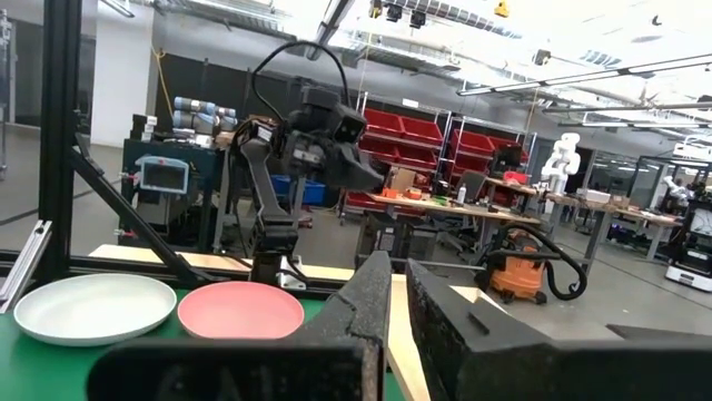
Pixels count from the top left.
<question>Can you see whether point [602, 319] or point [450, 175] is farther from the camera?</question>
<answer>Farther: point [450, 175]</answer>
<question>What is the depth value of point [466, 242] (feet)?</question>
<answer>Close to 12.6 feet.</answer>
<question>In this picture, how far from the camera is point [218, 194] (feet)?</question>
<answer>I'd say 9.2 feet.</answer>
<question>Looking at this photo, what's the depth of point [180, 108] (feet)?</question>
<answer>The depth is 8.1 feet.</answer>
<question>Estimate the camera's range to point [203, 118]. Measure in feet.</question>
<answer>About 8.3 feet from the camera.</answer>
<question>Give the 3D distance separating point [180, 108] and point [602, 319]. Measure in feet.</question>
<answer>About 12.3 feet, straight-line.</answer>
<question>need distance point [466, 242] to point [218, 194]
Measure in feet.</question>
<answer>The distance is about 8.3 feet.</answer>
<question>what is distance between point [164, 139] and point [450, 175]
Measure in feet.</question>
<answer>roughly 9.8 feet</answer>
